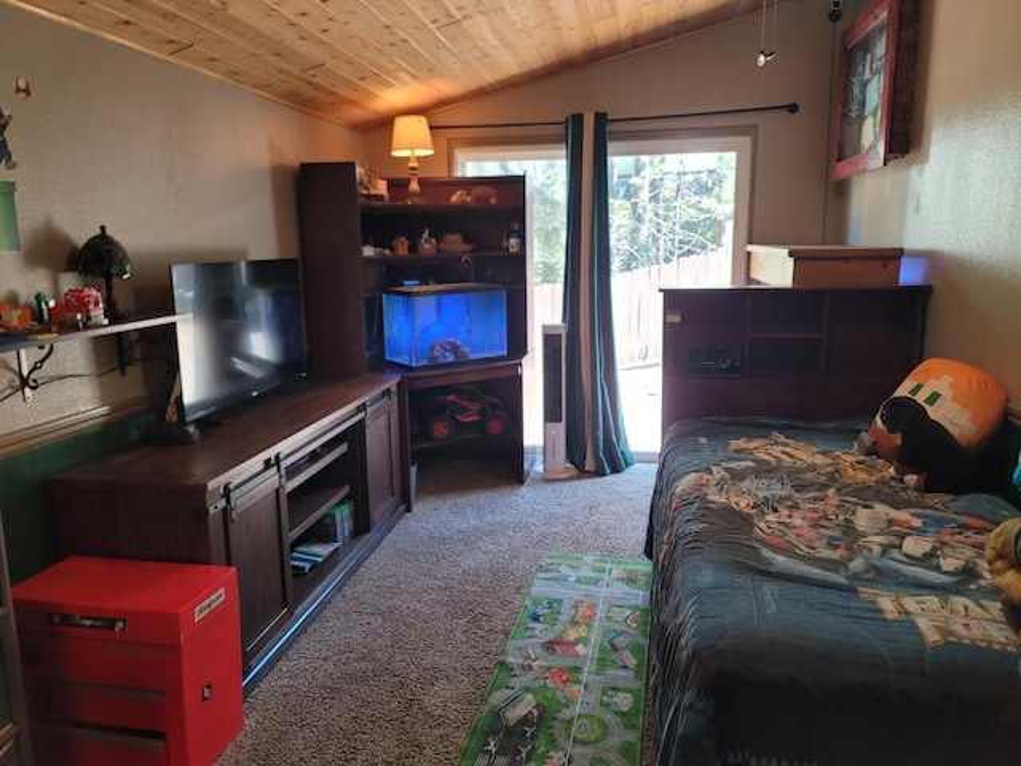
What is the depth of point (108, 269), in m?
2.31
